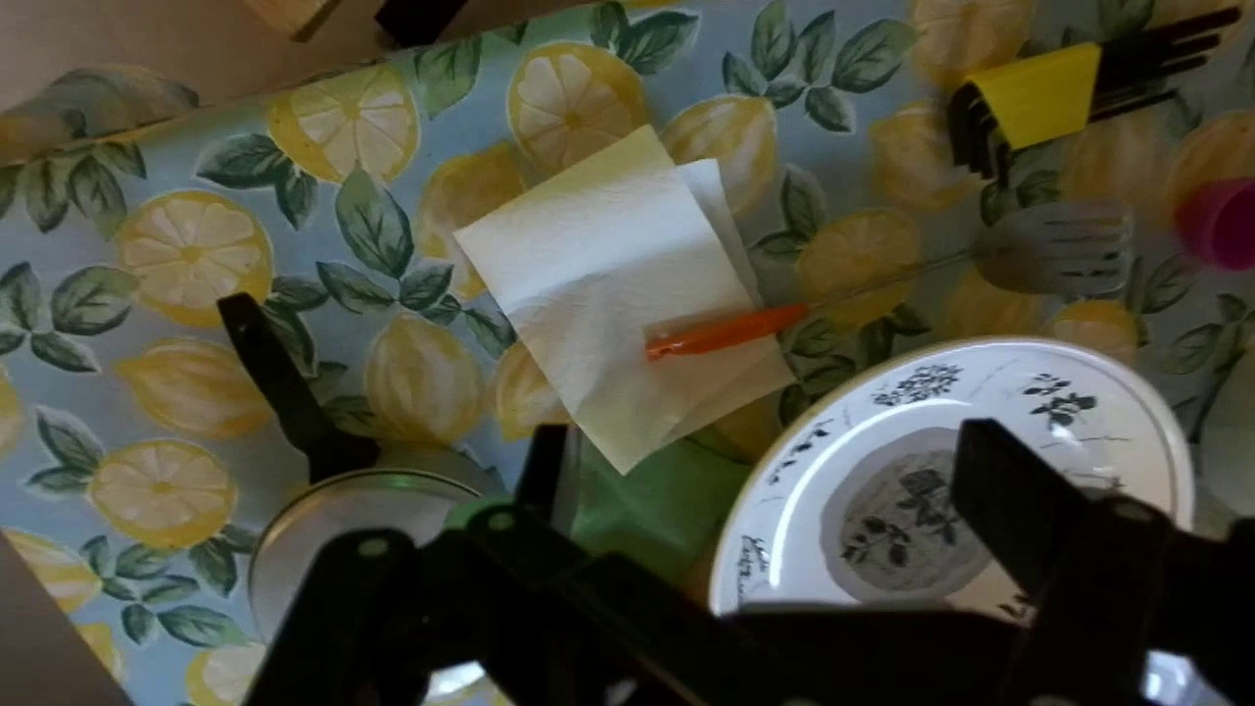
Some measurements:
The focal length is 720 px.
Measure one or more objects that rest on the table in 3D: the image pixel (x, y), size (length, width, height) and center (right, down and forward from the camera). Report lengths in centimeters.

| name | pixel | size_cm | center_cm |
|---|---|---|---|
| white paper napkin | [616, 251] | [18.1, 14.4, 2.8] | [0.8, -2.6, 43.1] |

